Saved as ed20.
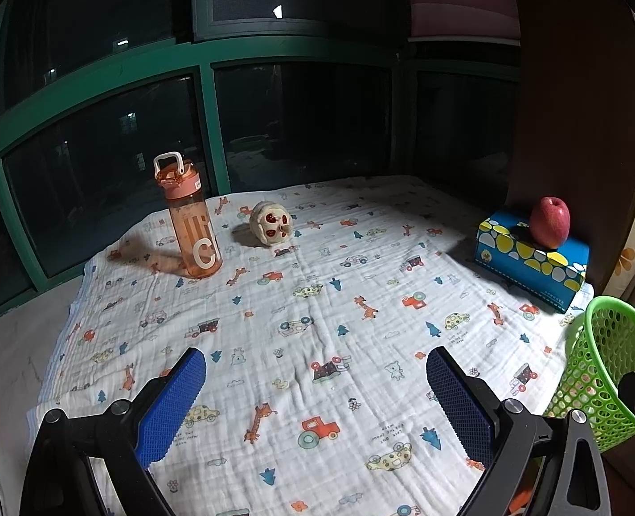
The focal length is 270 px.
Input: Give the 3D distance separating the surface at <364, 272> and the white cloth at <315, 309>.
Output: approximately 5 inches
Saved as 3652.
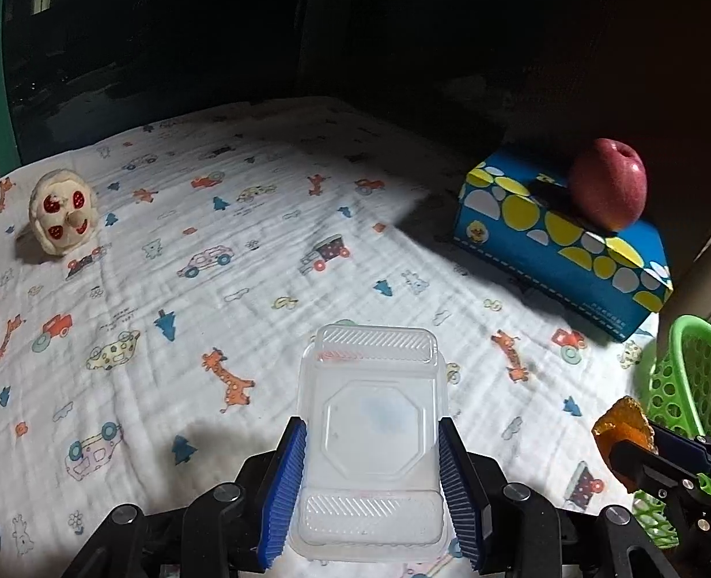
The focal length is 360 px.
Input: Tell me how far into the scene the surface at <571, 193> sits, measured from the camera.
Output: approximately 11 inches
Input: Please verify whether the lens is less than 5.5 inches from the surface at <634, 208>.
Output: no
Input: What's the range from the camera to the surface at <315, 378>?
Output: approximately 5 inches
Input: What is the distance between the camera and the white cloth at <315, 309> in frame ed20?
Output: approximately 16 inches
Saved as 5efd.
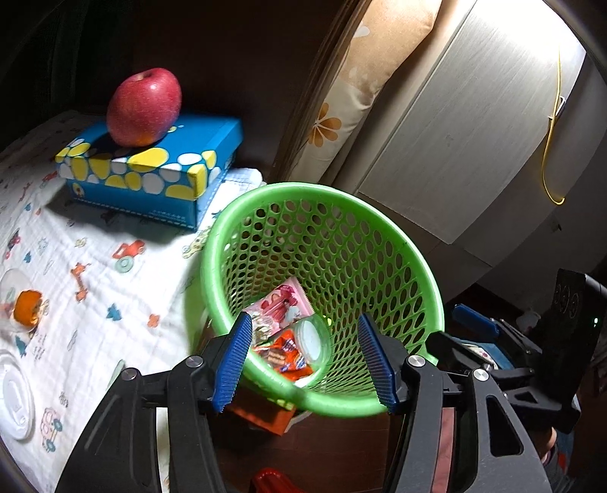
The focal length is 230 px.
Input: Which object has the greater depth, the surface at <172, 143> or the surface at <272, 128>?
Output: the surface at <272, 128>
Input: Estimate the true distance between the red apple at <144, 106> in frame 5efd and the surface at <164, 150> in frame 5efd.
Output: approximately 2 inches
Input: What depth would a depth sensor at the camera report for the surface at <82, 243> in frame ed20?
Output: approximately 21 inches
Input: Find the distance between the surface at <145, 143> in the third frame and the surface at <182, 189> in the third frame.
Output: approximately 3 inches
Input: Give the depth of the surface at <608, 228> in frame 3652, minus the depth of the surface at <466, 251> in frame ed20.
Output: -10 inches
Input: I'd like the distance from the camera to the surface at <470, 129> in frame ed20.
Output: approximately 26 inches
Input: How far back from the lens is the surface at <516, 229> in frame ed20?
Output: approximately 16 inches
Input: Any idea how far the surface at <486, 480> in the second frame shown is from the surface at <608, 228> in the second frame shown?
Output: approximately 11 inches
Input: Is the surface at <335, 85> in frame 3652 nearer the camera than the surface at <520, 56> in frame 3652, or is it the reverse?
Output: the surface at <520, 56> in frame 3652
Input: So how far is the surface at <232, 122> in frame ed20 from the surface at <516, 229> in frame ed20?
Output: approximately 27 inches
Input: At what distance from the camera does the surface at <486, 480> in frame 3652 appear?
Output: approximately 3 inches
